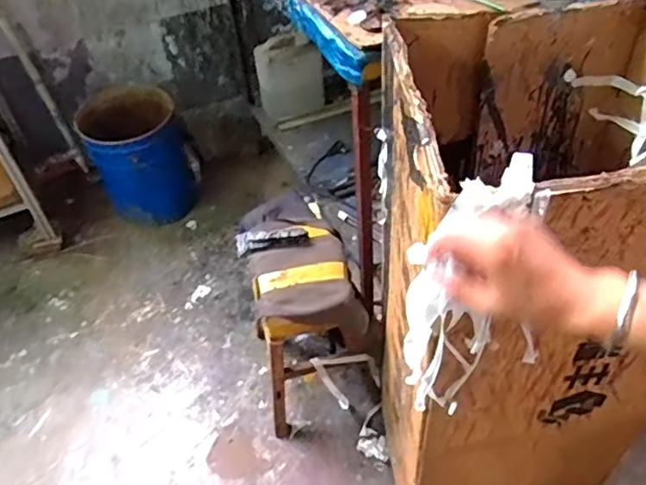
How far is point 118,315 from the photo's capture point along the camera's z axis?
1.72m

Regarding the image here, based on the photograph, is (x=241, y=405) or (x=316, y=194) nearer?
(x=241, y=405)

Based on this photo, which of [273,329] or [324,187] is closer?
[273,329]

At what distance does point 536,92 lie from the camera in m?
0.91

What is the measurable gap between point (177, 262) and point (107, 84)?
0.58 metres

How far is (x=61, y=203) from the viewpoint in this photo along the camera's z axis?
2087 millimetres

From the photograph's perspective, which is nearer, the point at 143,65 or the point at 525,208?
the point at 525,208

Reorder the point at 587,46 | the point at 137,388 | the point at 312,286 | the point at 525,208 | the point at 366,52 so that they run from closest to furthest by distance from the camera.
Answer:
the point at 525,208, the point at 587,46, the point at 366,52, the point at 312,286, the point at 137,388

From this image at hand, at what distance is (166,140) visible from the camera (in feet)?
6.31

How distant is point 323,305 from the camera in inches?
46.38

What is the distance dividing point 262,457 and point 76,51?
4.251ft

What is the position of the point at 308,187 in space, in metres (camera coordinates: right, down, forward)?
(-0.038, -0.157, 1.712)

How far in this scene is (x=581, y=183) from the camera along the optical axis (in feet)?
1.90

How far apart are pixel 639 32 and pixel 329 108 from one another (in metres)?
1.11

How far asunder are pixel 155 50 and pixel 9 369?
103.1 cm

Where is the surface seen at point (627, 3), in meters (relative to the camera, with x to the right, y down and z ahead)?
(0.449, -0.352, 0.846)

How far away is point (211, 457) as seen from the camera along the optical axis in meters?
1.40

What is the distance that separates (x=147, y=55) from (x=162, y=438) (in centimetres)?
116.0

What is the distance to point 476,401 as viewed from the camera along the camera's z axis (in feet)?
2.89

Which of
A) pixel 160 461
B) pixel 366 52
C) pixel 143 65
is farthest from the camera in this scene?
pixel 143 65

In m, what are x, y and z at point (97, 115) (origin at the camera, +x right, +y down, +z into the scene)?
(-0.648, -0.369, 1.797)

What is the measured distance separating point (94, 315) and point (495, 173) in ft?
3.98

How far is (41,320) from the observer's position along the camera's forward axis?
170.8 cm
